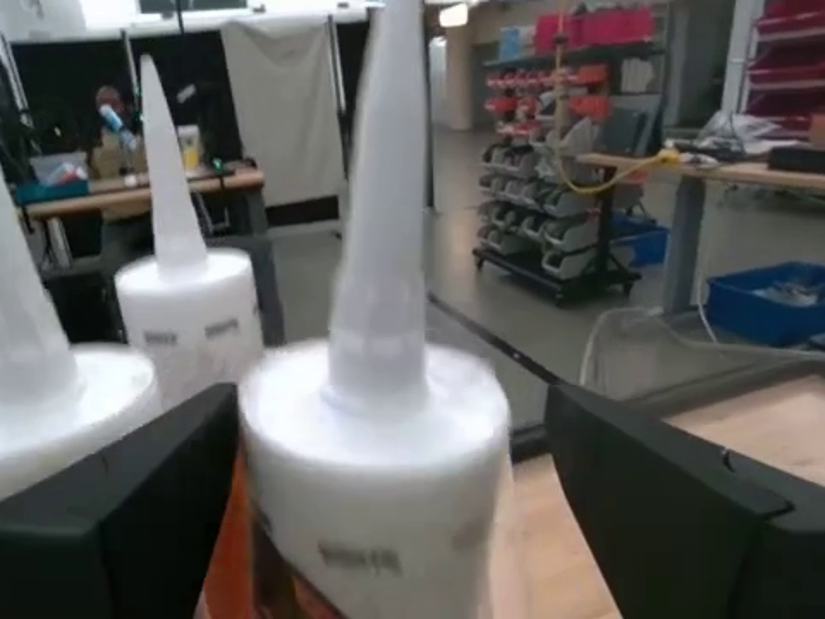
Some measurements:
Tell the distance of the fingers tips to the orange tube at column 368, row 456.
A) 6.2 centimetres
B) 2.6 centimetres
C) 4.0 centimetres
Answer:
B)
